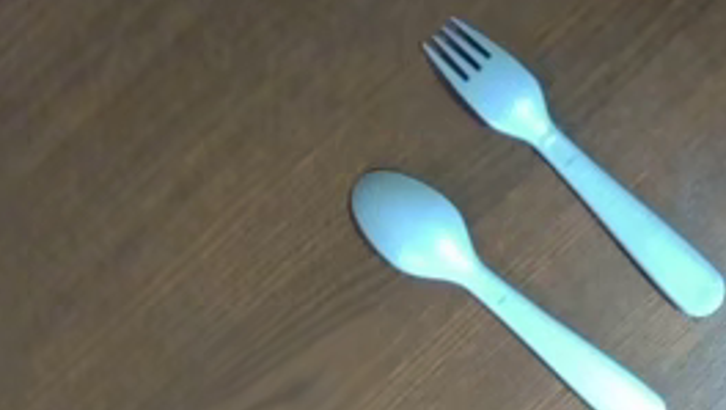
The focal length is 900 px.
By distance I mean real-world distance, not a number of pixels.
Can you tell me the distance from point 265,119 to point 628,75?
14.6 centimetres

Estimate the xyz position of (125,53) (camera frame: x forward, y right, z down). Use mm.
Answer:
(374, -88, -57)

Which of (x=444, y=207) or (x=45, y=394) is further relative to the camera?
(x=45, y=394)

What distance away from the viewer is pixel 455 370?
36.5cm

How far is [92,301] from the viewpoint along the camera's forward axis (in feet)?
1.24

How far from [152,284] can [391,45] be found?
0.439 ft

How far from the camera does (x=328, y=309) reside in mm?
369

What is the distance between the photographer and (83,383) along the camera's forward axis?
1.245ft

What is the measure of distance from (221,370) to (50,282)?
0.241 feet

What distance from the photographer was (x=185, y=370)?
375 millimetres

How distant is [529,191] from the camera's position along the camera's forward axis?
1.183 feet

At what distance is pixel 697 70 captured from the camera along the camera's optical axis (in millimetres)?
353

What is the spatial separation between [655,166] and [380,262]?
0.392 feet

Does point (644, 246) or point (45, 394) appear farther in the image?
point (45, 394)

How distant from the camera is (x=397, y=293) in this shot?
1.203 feet

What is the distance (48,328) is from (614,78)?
0.808 ft

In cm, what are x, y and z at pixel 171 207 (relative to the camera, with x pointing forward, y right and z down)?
(37.4, -7.2, 0.2)

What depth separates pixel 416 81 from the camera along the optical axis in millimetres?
364

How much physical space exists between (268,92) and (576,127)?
123 millimetres

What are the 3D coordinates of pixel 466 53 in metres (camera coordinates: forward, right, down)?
(0.358, 0.042, -0.060)
